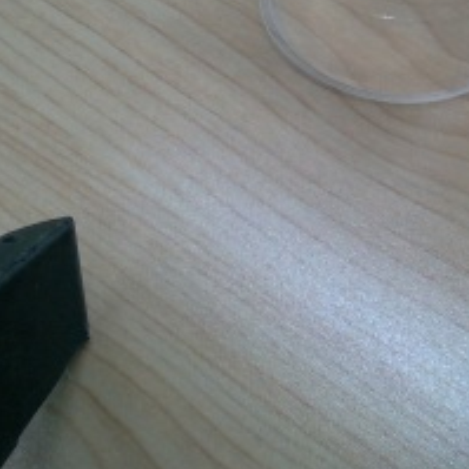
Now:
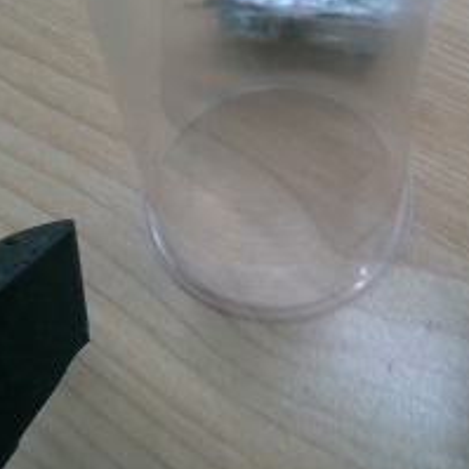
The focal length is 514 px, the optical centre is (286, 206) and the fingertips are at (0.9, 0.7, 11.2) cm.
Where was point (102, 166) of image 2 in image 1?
out of view
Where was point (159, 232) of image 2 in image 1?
[277, 23]
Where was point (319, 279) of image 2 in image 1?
[435, 74]
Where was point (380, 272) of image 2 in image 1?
out of view
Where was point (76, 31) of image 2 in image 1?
out of view
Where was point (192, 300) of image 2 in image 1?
[307, 81]
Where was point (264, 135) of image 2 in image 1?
out of view
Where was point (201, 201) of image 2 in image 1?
[316, 3]
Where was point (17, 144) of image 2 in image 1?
out of view
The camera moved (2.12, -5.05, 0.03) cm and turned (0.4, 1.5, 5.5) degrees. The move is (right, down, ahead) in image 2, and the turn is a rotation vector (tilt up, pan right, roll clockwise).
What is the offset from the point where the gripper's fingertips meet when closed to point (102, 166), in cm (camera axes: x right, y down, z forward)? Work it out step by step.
Same point in image 1: out of view, so can't triangulate
Estimated depth ≈ 13.8 cm
Right of the camera = (x - centre x) · depth / focal length = (102 - 286) · 13.8 / 514 = -4.9 cm
Down from the camera = (y - centre y) · depth / focal length = (166 - 206) · 13.8 / 514 = -1.1 cm
From the fingertips = (right, down, depth) - fingertips = (-4.9, -1.1, 13.8) - (0.9, 0.7, 11.2) = (-5.8, -1.8, 2.6) cm
Between the fingers? no
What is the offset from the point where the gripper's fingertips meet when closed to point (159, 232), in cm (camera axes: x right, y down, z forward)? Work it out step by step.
Same point in image 1: (277, 23)
Lens distortion: small
Corrected for the turn = (277, 23) rotated by (-0.4, -1.5, -5.5) degrees = (246, 29)
Disparity in y = 29 - 232 = -203 px
Pixels from centre = 29 - 206 = -177 px
Depth = (focal length · move down - pixels from centre · move ahead) / disparity = (514 · (-5.05) - (-177) · 0.03) / (-203) = (-2595.7 - (-5.31)) / (-203) = -2590.39 / (-203) = 12.8 cm
Right of the camera = (x - centre x) · depth / focal length = (159 - 286) · 12.8 / 514 = -3.2 cm
Down from the camera = (y - centre y) · depth / focal length = (232 - 206) · 12.8 / 514 = 0.6 cm
From the fingertips = (right, down, depth) - fingertips = (-3.2, 0.6, 12.8) - (0.9, 0.7, 11.2) = (-4.1, -0.1, 1.6) cm
Between the fingers? no
